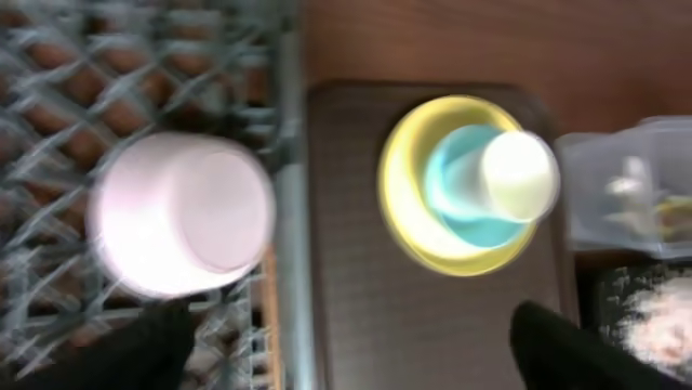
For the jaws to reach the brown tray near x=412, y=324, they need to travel 6.5 cm right, 20.3 cm down and 19.3 cm forward.
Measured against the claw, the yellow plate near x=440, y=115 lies right.
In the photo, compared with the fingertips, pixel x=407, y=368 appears lower.
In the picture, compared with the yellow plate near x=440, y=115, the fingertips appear lower.
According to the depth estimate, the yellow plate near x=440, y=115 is 37.3 cm from the camera.
